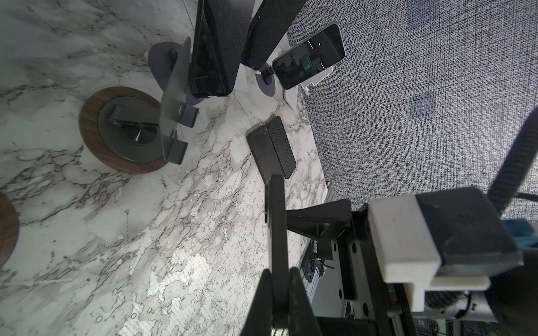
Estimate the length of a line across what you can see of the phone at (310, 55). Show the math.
Actual size ≈ 6.6 cm
Endpoints: (302, 42), (319, 71)
Size in the image = √((319 - 302)² + (71 - 42)²) = 34 px
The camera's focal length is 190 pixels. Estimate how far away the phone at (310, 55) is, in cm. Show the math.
Distance = focal length · actual size / size in the image = 190 · 6.6 / 34 = 36.9 cm
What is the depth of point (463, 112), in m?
0.55
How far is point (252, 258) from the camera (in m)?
0.37
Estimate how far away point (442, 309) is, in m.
0.15
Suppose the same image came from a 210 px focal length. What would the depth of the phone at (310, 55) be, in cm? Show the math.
Distance = focal length · actual size / size in the image = 210 · 6.6 / 34 = 40.8 cm
